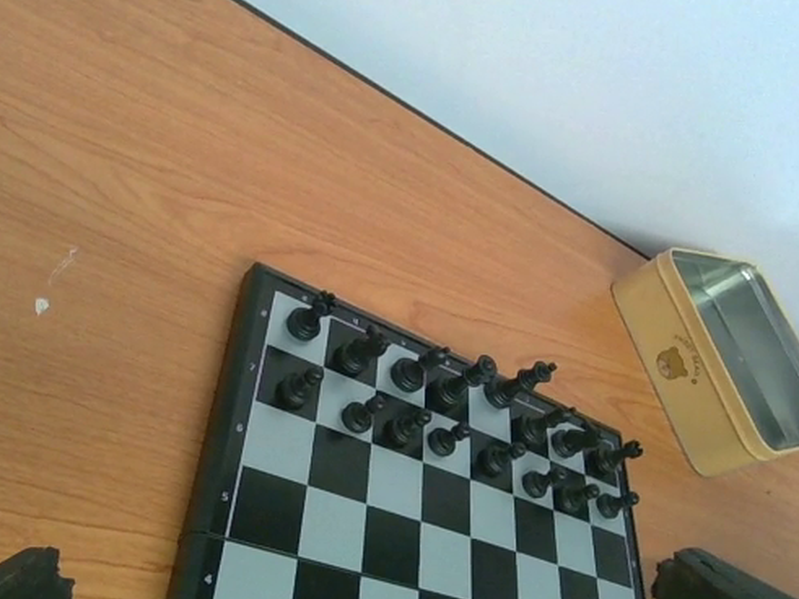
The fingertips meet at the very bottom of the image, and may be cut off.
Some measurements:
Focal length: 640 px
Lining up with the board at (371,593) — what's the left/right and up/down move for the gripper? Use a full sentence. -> For the TCP to aim directly at the board, the required in-plane correction is 5mm to the right and 138mm down.
